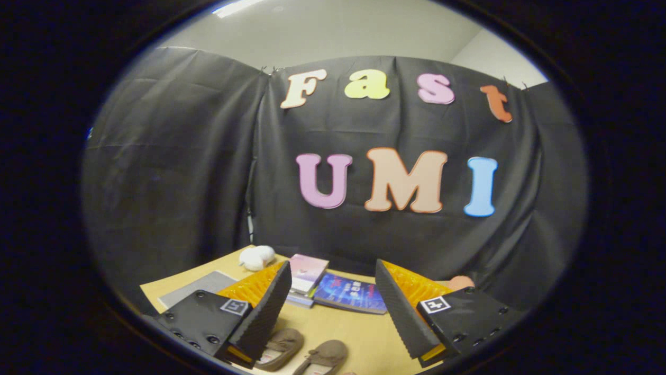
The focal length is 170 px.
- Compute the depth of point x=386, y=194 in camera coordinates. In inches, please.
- I'd say 28.1 inches.
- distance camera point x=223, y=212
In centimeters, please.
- Its depth is about 84.4 centimeters.
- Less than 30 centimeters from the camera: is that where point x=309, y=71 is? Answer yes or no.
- no
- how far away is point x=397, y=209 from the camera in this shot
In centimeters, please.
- The depth is 69.7 centimeters.
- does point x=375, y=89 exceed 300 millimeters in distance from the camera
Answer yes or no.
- yes
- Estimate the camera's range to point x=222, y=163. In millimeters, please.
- Point x=222, y=163 sits about 826 millimeters away.
